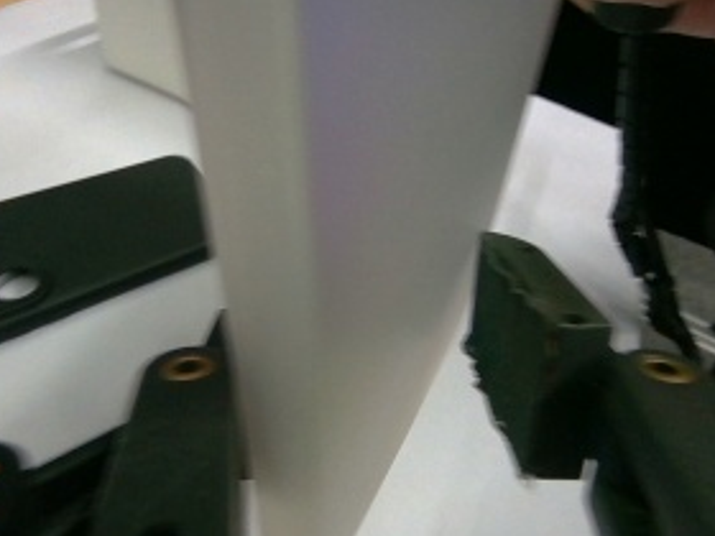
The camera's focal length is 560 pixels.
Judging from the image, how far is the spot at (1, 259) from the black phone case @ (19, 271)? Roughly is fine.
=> That's roughly 1 cm.
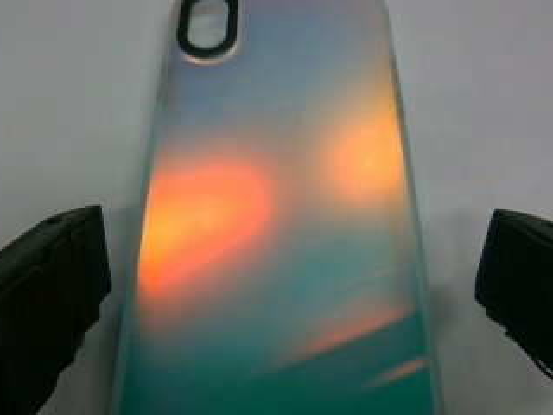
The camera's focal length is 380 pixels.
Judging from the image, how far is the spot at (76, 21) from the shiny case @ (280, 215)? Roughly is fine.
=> That's roughly 11 cm.
